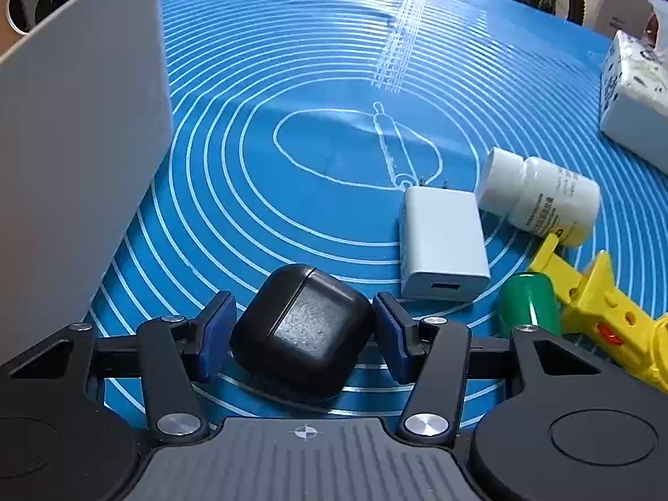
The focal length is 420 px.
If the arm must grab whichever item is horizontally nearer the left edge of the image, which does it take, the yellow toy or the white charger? the white charger
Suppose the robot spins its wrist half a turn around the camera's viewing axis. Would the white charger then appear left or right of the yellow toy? right
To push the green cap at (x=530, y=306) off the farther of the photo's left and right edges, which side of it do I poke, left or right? right
